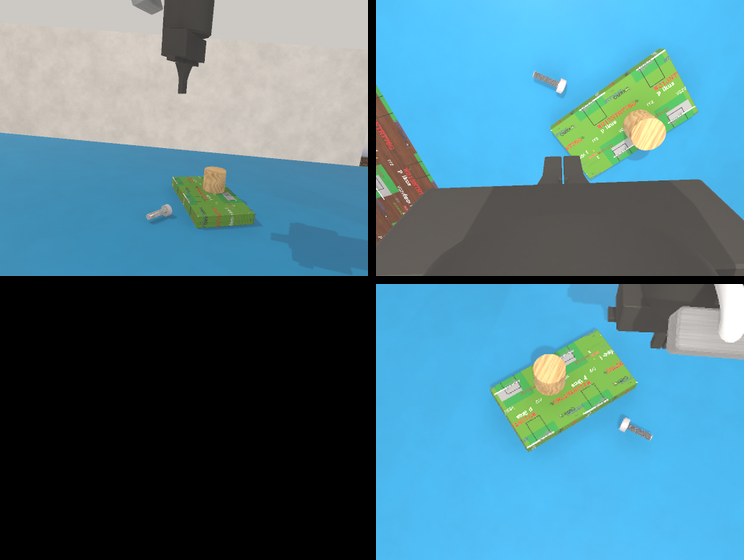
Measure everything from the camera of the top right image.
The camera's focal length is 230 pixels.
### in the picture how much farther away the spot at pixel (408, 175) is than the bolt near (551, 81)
1021 mm

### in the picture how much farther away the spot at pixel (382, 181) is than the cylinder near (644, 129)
1062 mm

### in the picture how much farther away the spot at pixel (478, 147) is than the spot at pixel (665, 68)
61 mm

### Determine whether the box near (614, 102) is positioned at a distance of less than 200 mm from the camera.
No

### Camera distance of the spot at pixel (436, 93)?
323 mm

